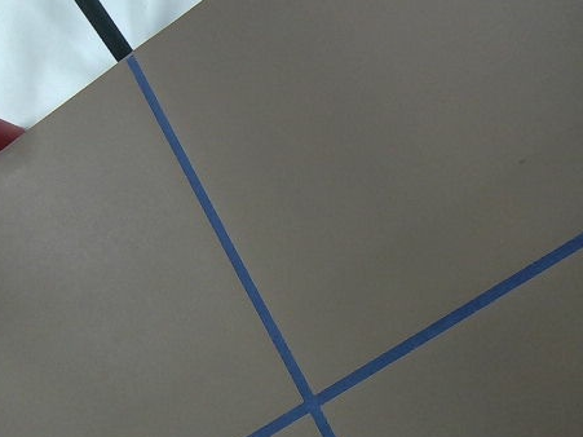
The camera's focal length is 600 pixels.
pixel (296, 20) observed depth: 588 mm
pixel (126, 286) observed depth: 598 mm
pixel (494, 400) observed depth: 464 mm
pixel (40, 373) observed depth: 612 mm
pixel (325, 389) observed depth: 512 mm
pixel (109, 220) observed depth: 618 mm
